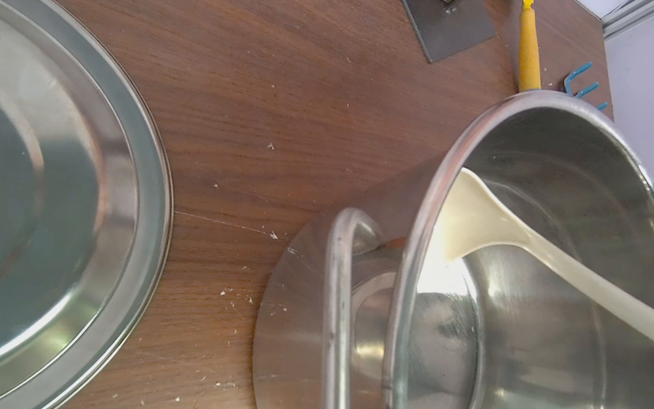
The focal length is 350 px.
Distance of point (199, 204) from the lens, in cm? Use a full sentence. Looking through the camera, point (199, 204) is about 25.4cm away.
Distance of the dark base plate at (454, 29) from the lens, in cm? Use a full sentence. Looking through the camera, the dark base plate at (454, 29) is about 44.0cm away.
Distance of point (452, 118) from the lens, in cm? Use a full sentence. Looking through the camera, point (452, 118) is about 41.9cm away.
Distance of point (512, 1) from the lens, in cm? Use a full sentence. Looking through the camera, point (512, 1) is about 56.1cm away.
